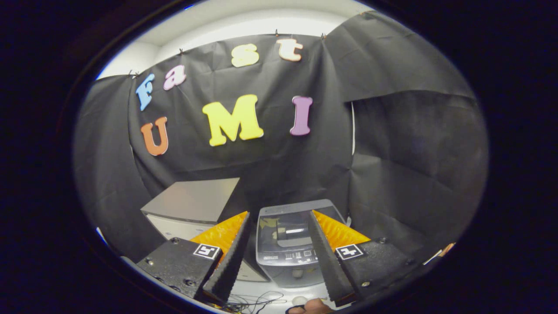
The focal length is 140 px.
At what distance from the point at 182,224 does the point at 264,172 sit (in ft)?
2.336

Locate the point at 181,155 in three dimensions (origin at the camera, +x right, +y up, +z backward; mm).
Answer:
(-753, 27, -844)

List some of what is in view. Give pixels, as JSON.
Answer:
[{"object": "small grey top-loading washing machine", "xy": [287, 242]}]

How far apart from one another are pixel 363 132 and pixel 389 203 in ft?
1.769

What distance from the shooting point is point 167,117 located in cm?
73.4

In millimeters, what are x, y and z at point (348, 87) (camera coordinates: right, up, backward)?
(439, 547, -748)

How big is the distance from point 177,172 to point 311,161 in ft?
3.449

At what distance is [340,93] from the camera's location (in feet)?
2.697

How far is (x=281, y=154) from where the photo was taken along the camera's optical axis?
94.6cm

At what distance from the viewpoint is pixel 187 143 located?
0.822 metres

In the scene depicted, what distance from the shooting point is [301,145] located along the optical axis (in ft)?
3.126

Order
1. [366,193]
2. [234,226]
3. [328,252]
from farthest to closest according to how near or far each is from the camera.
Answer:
[366,193] → [234,226] → [328,252]

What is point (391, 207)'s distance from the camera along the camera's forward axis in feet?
1.919

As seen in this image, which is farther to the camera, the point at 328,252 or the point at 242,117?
the point at 242,117

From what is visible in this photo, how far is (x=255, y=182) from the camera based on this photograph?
0.989 m

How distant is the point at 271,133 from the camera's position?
0.880 metres

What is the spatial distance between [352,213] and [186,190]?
106.2cm

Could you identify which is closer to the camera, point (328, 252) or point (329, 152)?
point (328, 252)
